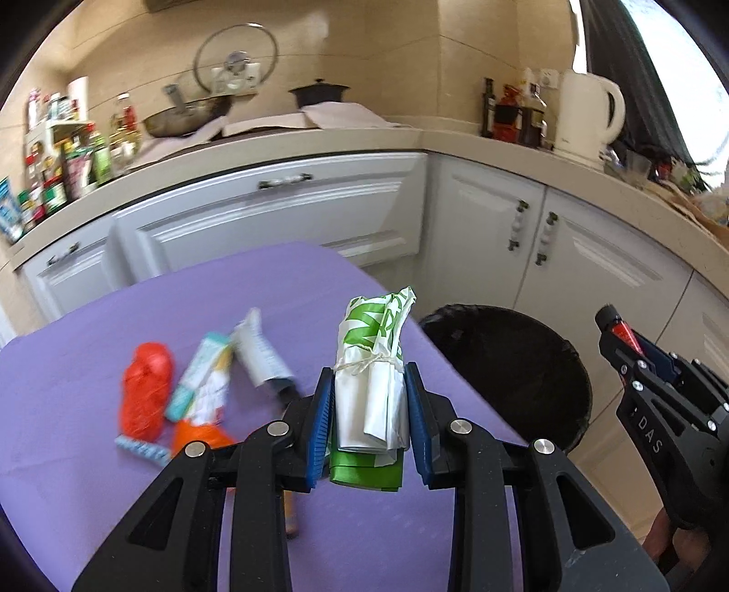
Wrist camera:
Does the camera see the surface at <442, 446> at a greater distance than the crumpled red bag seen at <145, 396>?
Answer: Nope
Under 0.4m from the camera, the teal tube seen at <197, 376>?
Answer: Yep
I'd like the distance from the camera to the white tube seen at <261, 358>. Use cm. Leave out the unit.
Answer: 20
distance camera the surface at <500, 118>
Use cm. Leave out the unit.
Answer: 75
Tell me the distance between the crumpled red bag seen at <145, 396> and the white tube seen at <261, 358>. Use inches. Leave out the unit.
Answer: 4
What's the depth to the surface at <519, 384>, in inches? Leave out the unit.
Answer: 16
